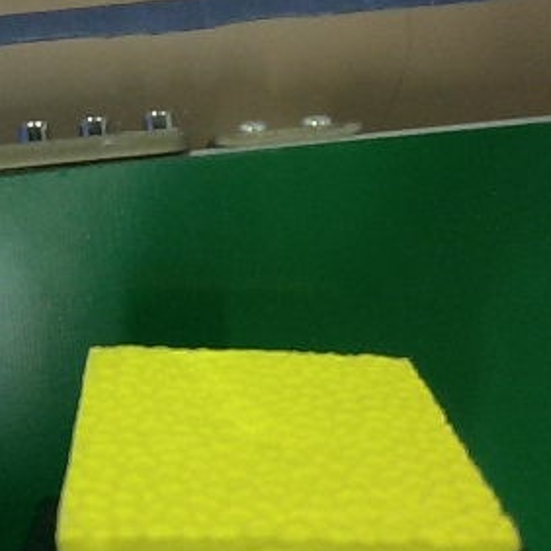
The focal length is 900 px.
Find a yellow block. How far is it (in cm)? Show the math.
Position in the image: (282, 516)
Edges: (61, 514), (503, 514)
Apparent span = 503 - 61 = 442 px
Actual span ≈ 6.5 cm
Depth = focal length × actual span / apparent span = 900 × 6.5 / 442 = 13.2 cm
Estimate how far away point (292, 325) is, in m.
0.202
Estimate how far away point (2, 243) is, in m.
0.201
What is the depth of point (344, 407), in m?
0.158
